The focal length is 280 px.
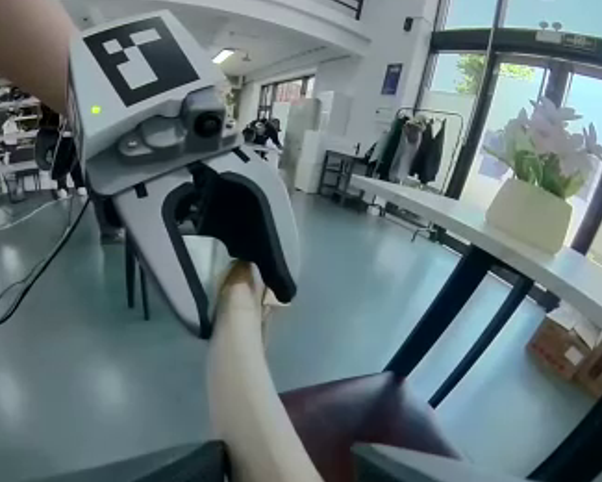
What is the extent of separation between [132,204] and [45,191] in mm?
4565

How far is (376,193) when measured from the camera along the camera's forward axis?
1.405ft

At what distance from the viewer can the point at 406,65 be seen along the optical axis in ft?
11.919

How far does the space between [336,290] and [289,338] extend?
61.7cm

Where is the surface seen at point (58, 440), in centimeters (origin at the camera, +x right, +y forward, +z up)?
(-73.7, 51.5, -54.8)

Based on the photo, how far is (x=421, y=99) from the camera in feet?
12.418

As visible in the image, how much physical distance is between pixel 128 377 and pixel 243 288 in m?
0.977

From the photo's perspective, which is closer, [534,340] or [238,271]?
[238,271]

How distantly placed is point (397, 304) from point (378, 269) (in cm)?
52.3

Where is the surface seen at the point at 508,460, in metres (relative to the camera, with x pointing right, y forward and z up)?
(0.861, 0.736, -0.819)

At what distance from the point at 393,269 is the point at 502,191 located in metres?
2.029

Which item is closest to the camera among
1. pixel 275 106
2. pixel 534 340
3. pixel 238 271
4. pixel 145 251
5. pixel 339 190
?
pixel 145 251

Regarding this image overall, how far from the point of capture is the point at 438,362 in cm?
125.1

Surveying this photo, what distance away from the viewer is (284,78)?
230.94 inches

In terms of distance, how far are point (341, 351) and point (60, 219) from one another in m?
2.669

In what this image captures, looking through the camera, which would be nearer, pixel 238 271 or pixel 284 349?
pixel 238 271

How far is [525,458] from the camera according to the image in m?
0.745

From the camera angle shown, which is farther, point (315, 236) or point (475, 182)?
point (475, 182)

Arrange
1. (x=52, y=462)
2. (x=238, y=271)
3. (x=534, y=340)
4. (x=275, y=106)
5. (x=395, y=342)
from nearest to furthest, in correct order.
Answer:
1. (x=238, y=271)
2. (x=52, y=462)
3. (x=395, y=342)
4. (x=534, y=340)
5. (x=275, y=106)

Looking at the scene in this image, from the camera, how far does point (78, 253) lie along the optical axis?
157.3cm

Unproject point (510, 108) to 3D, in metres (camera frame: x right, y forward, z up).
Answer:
(2.378, 2.797, 1.647)

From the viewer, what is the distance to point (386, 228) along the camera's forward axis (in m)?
3.625

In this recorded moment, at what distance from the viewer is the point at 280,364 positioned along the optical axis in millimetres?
1052
